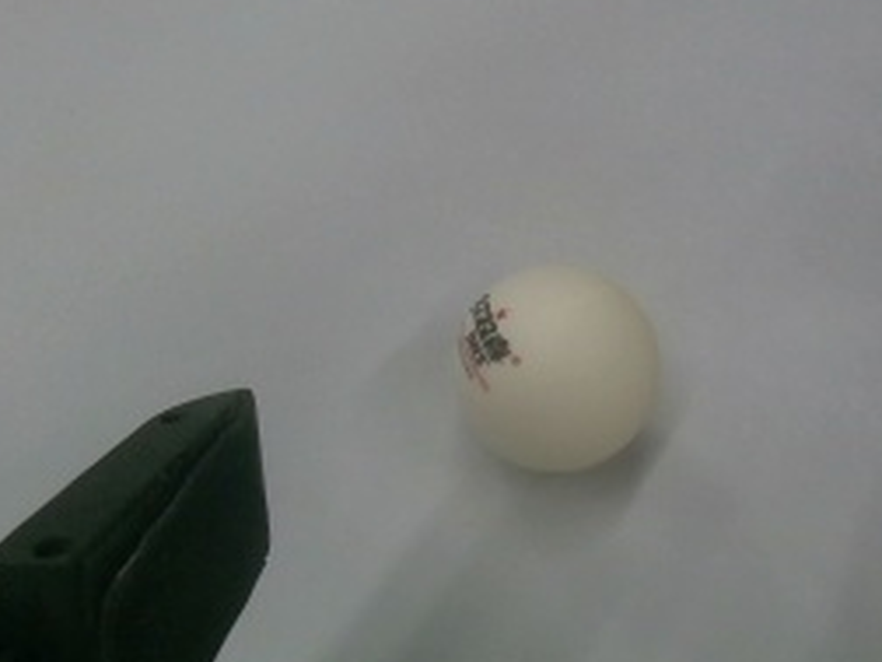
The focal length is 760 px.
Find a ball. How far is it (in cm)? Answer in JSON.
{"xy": [561, 369], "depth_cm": 13.1}
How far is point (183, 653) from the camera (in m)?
0.070
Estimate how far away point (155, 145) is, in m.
0.205
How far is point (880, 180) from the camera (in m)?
0.226
